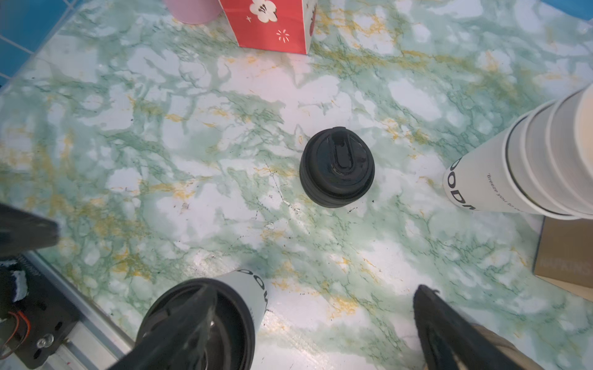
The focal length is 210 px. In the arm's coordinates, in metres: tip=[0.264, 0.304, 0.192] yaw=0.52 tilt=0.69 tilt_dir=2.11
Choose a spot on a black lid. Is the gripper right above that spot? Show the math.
Black lid: at (336, 171)
Spot straight below the gripper: (313, 253)
Offset right in the image ≈ 0.027 m
Offset up in the image ≈ 0.086 m
Image right, in the arm's axes = (cos(yaw), sin(yaw)) = (cos(0.52), sin(0.52)) = (0.868, 0.497)
Image up, in the arm's axes = (-sin(yaw), cos(yaw)) = (-0.497, 0.868)
Move = offset right × image right + offset up × image up = 0.027 × (0.868, 0.497) + 0.086 × (-0.497, 0.868) = (-0.019, 0.088) m
Goal = tip + move = (0.264, 0.304) + (-0.019, 0.088) = (0.245, 0.392) m
Length of the move = √((-0.019)² + 0.088²) = 0.090 m
Lined up (within 0.02 m)? 0.090 ≥ 0.02, so no
